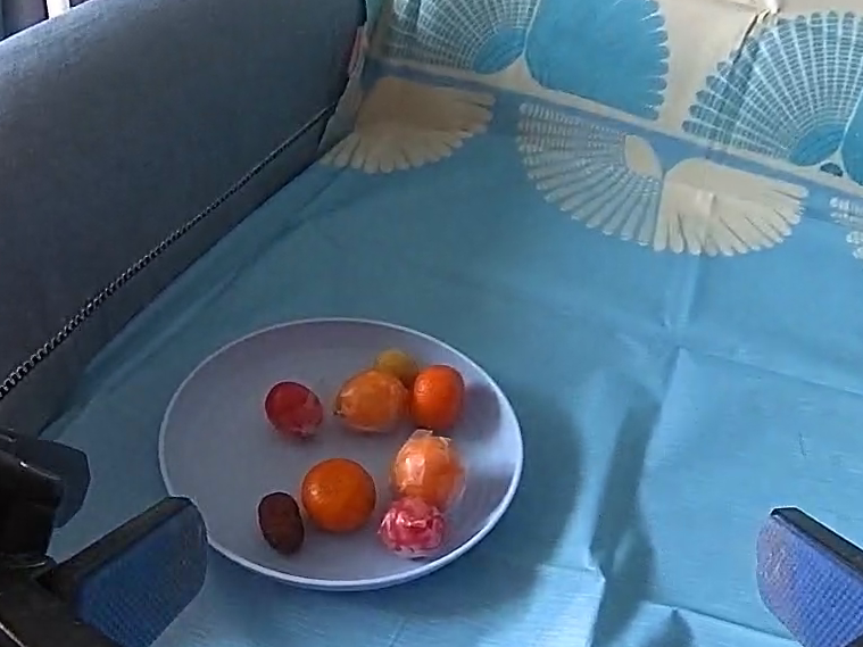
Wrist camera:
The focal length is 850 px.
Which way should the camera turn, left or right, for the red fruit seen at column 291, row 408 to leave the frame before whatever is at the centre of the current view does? right
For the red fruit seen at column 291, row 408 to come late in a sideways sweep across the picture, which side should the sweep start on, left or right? right
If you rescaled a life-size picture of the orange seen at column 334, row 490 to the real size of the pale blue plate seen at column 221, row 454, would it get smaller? no
